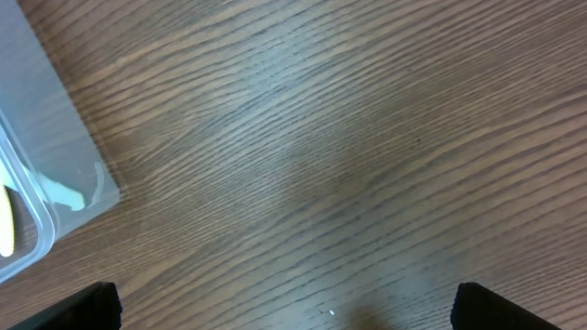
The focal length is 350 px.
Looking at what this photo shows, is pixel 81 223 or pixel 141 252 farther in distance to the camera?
pixel 141 252

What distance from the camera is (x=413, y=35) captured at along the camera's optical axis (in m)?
0.257

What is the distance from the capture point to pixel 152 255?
11.48 inches

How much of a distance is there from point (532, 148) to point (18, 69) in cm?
37.2

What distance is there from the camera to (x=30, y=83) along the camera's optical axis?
0.246m

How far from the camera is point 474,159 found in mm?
265

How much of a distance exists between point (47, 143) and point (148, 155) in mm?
71

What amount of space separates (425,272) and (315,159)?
124 mm

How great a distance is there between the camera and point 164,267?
0.292 metres

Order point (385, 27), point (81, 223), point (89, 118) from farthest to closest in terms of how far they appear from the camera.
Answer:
point (89, 118), point (385, 27), point (81, 223)

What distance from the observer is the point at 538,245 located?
0.270 m

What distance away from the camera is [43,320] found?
66mm

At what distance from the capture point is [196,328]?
0.298m

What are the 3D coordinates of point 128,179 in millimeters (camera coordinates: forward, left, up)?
(284, 136, -12)

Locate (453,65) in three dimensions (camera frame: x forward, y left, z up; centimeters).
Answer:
(25.8, -11.5, 7.2)

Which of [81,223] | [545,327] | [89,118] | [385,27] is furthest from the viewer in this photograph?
[89,118]

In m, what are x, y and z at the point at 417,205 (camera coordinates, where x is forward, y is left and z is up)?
(0.272, -0.095, -0.031)

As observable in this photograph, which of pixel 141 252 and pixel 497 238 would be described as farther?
pixel 141 252

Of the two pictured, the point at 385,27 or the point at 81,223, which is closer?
the point at 81,223

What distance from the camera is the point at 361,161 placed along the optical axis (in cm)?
27.1

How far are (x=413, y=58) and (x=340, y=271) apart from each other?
0.561 feet

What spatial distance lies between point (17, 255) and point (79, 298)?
11.67 inches

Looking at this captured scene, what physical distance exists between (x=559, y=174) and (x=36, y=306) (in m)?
0.448
